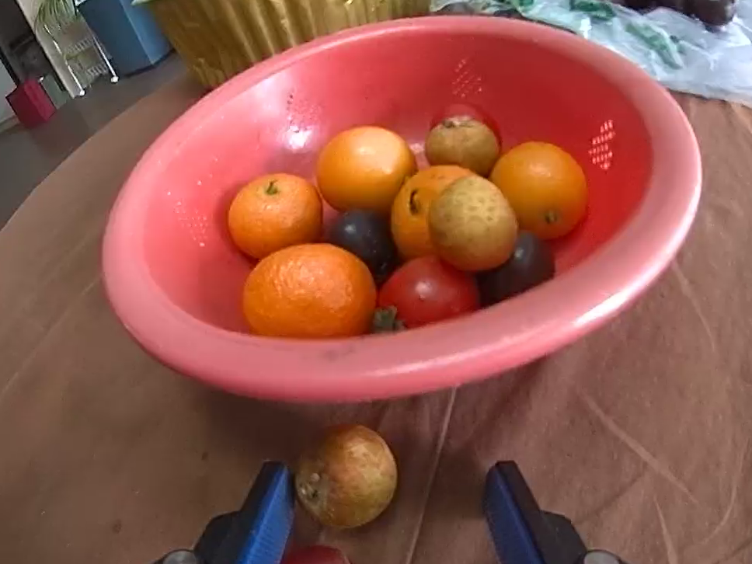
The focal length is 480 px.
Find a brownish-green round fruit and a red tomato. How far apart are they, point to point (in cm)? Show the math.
Brownish-green round fruit: at (343, 478), depth ~ 11.3 cm
Red tomato: at (425, 288), depth ~ 13.1 cm
Gap across the image ~ 5.2 cm
Depth gap = 13.1 - 11.3 = 1.8 cm
Straight-line distance = sqrt(gap across the image**2 + depth gap**2) = sqrt(5.2**2 + 1.8**2) = 5.5 cm
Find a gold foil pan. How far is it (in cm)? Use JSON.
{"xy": [244, 5], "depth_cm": 22.5}
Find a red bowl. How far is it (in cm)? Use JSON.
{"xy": [175, 271], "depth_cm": 14.5}
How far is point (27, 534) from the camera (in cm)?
14.3
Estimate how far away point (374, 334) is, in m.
0.134
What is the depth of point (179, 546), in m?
0.133
